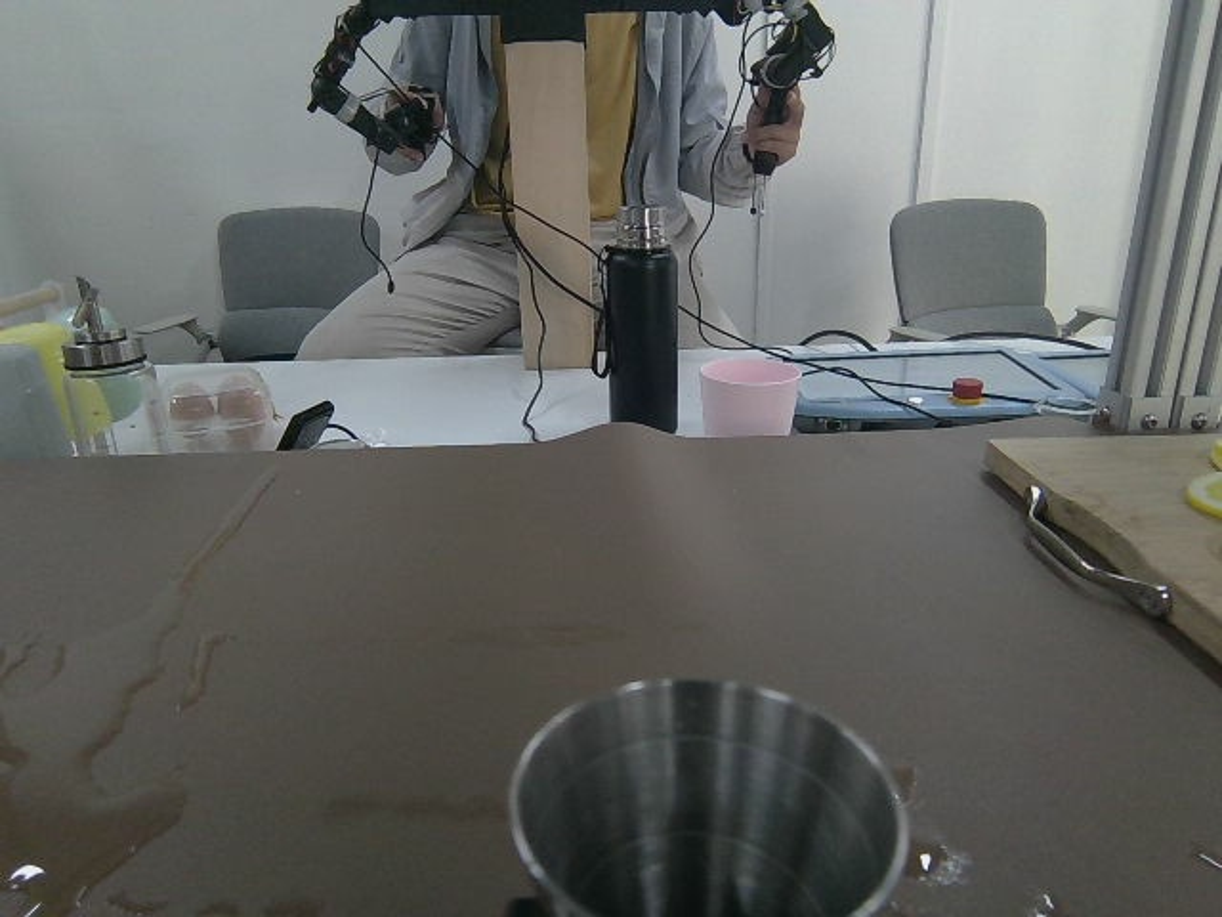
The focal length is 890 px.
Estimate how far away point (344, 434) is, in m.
0.931
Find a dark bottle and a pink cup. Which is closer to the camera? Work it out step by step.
Dark bottle: at (642, 268), depth ≈ 84.5 cm
Pink cup: at (749, 396), depth ≈ 64.1 cm
Comparison: 64.1 < 84.5
Closer: pink cup
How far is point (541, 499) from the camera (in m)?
0.496
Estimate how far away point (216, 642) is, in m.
0.365
